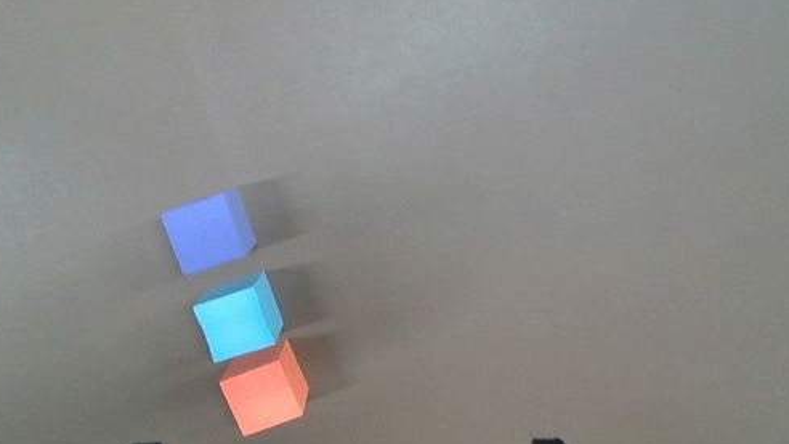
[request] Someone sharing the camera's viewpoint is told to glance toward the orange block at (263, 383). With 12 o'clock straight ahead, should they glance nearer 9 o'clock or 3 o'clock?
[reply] 9 o'clock
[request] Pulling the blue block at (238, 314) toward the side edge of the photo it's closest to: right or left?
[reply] Left
